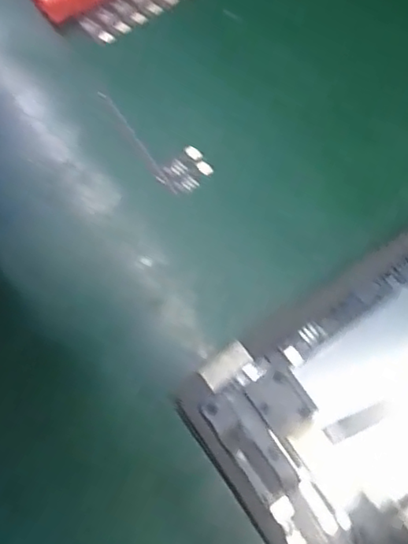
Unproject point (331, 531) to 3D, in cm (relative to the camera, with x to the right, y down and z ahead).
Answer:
(5.5, 11.0, 25.1)

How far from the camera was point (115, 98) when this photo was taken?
0.38 meters

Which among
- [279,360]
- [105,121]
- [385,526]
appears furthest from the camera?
[105,121]

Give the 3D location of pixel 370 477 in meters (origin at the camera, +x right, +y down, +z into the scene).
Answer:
(0.073, 0.090, 0.258)

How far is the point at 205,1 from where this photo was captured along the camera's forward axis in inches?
15.75

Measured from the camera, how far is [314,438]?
0.27 m

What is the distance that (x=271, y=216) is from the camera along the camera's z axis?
342 millimetres

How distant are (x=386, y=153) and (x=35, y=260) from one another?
0.21 m

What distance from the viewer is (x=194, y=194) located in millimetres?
349

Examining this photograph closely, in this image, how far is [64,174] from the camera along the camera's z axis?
0.37 m

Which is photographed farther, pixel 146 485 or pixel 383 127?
pixel 383 127

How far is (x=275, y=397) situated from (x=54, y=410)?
117 millimetres

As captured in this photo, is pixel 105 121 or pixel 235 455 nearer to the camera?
pixel 235 455

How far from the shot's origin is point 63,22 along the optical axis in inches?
15.77

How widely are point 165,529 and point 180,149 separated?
20.5cm

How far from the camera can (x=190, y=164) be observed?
1.156 feet

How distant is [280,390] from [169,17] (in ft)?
0.84

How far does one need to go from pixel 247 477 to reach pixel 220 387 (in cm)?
4.2

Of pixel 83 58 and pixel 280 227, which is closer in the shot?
pixel 280 227

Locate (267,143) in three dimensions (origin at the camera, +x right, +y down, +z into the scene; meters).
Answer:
(0.039, -0.076, 0.365)

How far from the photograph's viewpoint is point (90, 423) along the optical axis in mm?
312

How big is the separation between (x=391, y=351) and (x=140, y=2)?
0.892 feet

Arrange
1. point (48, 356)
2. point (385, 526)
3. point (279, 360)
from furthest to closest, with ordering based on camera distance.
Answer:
point (48, 356) > point (279, 360) > point (385, 526)
